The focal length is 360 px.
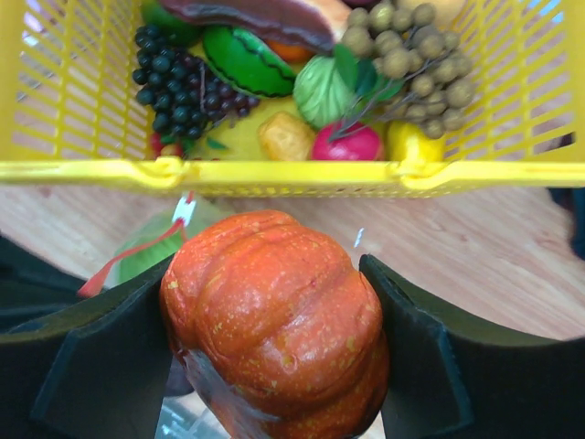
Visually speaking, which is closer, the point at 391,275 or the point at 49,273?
the point at 391,275

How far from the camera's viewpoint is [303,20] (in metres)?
0.392

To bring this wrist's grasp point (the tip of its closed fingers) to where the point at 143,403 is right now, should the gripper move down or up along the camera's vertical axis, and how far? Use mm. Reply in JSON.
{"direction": "down", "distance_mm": 35}

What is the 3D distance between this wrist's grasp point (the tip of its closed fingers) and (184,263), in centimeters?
5.1

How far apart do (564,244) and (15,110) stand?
23.73 inches

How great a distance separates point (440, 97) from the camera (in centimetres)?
36.7

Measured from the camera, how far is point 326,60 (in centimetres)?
40.1

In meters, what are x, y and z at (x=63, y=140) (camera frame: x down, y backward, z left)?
(-0.067, -0.305, 0.196)

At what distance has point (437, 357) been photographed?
0.074m

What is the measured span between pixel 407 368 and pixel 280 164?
0.162m

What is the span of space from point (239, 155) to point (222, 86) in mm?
87

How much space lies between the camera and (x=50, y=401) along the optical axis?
63mm

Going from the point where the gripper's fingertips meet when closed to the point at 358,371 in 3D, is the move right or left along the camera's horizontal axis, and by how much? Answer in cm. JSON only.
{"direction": "right", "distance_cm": 2.4}

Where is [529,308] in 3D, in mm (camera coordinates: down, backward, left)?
(116, -445, -304)

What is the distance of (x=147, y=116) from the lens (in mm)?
452

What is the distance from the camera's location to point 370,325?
0.320 feet

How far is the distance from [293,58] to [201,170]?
0.267 metres

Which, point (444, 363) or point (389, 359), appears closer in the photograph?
point (444, 363)

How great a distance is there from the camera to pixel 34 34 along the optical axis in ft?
0.906

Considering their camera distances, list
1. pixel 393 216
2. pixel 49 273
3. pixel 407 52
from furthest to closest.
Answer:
pixel 393 216
pixel 407 52
pixel 49 273

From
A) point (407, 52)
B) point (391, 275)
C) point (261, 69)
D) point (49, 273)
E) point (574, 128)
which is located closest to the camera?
point (391, 275)

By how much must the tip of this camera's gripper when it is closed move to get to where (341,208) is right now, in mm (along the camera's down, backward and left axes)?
(-32, -315, -74)

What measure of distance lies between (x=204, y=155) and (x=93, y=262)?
198mm

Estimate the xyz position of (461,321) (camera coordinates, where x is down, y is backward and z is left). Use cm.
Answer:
(2.4, -8.0, -3.9)

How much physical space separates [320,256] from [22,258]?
164mm

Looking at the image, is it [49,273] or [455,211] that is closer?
[49,273]

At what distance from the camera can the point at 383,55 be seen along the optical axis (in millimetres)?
355
